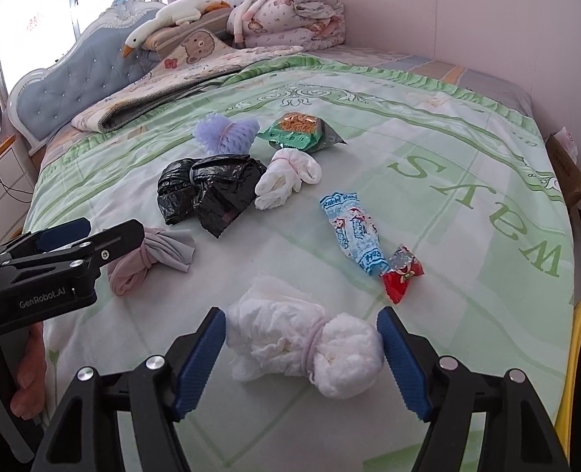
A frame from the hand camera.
The blue wrapper near 353,232 — depth, in cm? Just the number.
Answer:
17.6
Please report the distance between the lens and the red wrapper near 401,272. In cm, please. Just the number.
Answer:
14.0
Based on this photo, what's the distance between the red wrapper near 401,272 and the blue wrapper near 353,232, in cm? Just the number.
Answer:
4.8
Can you tell how far the spot at pixel 498,141 is from the camera, in cm? Just the number.
Answer:
30.3
Distance from camera: which is greater, the spot at pixel 225,316 or the spot at pixel 139,276?
Answer:
spot at pixel 139,276
how far between the spot at pixel 509,131 and the spot at pixel 225,316
In cm, please. Just the number.
Answer:
57.2
Tell me by how much the spot at pixel 420,61 is farther from the camera than the spot at pixel 471,264. In cm, please. Just the number.
Answer:
78.6
Need depth of the spot at pixel 438,225 from the camera. In cm, please. Just the number.
Answer:
19.1
